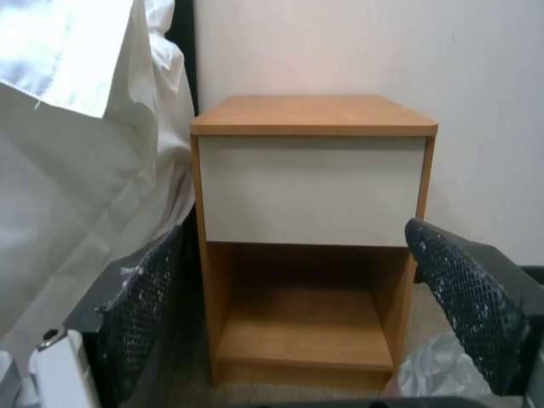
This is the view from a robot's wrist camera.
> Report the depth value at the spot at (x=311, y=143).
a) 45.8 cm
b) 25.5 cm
a) 45.8 cm
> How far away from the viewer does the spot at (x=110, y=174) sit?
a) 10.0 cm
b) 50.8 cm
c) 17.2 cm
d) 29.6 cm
d) 29.6 cm
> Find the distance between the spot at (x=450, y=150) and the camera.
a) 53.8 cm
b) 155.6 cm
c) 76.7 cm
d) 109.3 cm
c) 76.7 cm
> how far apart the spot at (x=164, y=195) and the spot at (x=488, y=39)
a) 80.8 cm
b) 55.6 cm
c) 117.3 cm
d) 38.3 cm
a) 80.8 cm
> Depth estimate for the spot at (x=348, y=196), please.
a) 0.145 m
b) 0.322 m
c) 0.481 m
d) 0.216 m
c) 0.481 m
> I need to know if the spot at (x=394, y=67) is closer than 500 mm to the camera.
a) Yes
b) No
b) No
